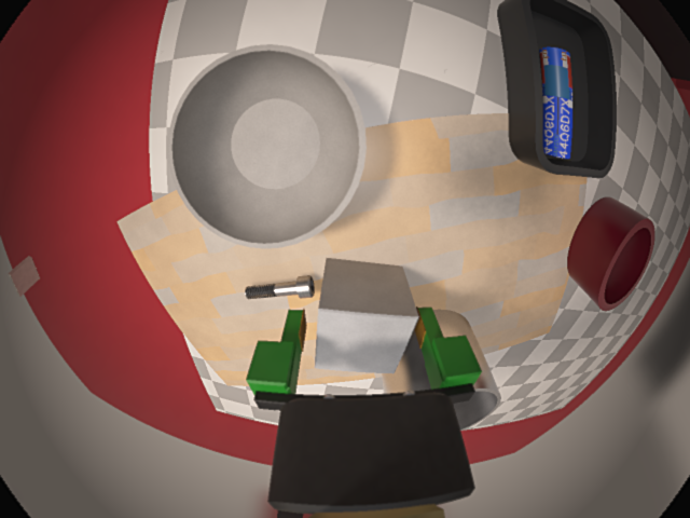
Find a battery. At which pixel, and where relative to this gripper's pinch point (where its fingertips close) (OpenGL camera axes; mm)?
(556, 101), offset (114, 127, 64)

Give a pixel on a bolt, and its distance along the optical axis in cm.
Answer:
[283,289], 16.9 cm

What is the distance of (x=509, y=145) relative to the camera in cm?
12.6

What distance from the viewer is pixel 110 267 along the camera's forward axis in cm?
110.8

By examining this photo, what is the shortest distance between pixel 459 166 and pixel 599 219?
13.7cm

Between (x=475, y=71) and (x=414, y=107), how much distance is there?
47 millimetres

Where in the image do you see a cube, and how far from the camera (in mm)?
(363, 316), 126 mm

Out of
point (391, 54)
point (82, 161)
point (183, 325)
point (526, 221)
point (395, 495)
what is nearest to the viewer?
point (395, 495)

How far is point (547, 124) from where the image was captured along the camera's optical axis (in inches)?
4.06

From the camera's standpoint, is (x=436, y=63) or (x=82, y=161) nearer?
(x=436, y=63)

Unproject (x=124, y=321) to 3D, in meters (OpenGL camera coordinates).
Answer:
(-1.661, -0.467, -1.355)

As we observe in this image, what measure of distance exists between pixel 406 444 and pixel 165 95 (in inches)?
8.88

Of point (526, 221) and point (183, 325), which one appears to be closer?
point (526, 221)

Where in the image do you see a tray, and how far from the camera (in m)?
(529,84), 0.086 m

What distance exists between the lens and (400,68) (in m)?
0.109

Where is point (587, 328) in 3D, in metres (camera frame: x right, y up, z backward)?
(0.325, -0.093, -0.220)

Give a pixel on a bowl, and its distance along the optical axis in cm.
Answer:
(266, 146), 12.9 cm

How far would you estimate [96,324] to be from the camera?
143.6 centimetres

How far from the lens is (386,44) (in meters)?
0.102

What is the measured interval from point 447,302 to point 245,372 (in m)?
0.220

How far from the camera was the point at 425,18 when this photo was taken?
0.091 metres

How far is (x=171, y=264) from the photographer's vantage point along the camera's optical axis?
17.5cm
